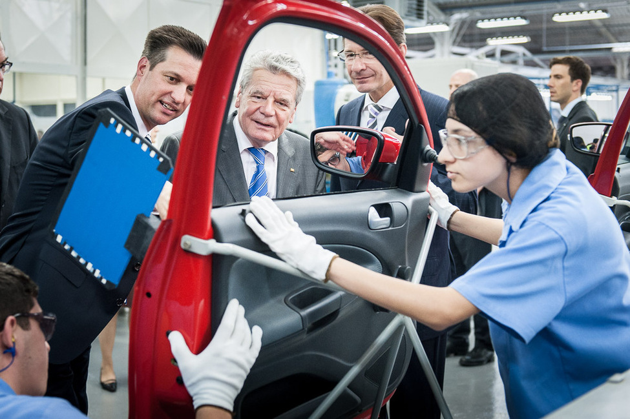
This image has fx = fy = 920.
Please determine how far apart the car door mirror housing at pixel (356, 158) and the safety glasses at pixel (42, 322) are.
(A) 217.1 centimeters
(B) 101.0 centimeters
(B) 101.0 centimeters
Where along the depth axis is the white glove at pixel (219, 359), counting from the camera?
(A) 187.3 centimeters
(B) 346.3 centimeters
(A) 187.3 centimeters
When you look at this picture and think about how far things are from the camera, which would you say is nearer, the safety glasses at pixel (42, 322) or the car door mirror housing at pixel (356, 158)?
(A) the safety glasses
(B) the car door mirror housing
(A) the safety glasses
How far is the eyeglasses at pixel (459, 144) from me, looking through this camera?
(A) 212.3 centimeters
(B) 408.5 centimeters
(A) 212.3 centimeters
